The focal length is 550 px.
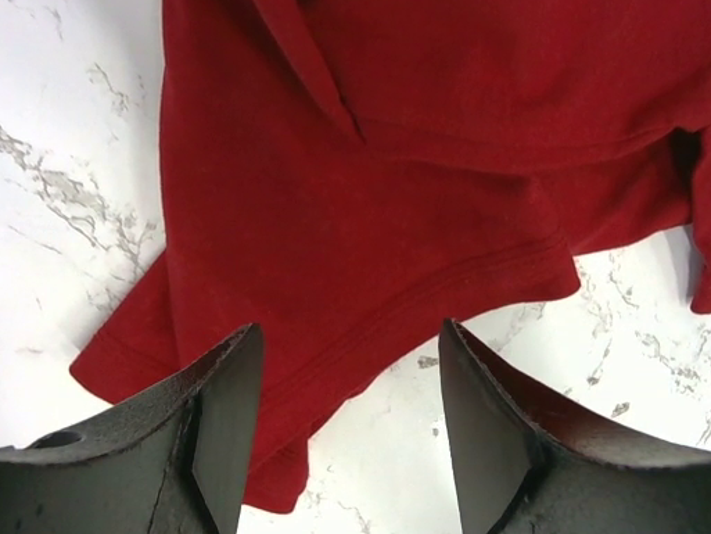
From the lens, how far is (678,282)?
0.244 metres

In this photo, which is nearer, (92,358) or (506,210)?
(506,210)

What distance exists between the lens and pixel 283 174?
0.190 metres

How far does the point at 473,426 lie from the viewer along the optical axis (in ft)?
0.350

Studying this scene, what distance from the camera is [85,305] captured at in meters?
0.226

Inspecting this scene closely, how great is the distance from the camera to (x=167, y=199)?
0.645 feet

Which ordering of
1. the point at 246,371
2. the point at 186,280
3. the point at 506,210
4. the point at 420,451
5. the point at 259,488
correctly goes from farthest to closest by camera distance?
the point at 420,451
the point at 259,488
the point at 186,280
the point at 506,210
the point at 246,371

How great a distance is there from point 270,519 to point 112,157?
19.4 centimetres

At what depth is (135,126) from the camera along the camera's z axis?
0.200m

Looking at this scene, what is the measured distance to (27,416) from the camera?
9.63 inches

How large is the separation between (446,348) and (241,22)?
0.387 ft

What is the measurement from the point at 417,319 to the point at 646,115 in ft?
0.354

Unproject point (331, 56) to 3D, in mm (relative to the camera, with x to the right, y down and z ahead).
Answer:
(-7, -60, 154)

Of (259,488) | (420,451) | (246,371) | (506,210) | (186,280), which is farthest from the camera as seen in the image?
(420,451)

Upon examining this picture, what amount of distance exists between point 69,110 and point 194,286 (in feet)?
0.256

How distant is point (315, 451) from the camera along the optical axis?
0.868 feet

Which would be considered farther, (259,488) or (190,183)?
(259,488)

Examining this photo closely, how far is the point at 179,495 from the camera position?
0.259 feet

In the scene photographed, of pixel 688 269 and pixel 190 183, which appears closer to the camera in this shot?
pixel 190 183

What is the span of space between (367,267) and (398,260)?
0.039 ft

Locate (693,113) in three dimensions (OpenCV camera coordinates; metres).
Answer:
(0.118, -0.054, 0.187)

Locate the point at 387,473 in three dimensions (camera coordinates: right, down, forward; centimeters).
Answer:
(1.6, 10.4, 27.3)

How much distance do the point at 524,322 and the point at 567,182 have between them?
0.074 metres
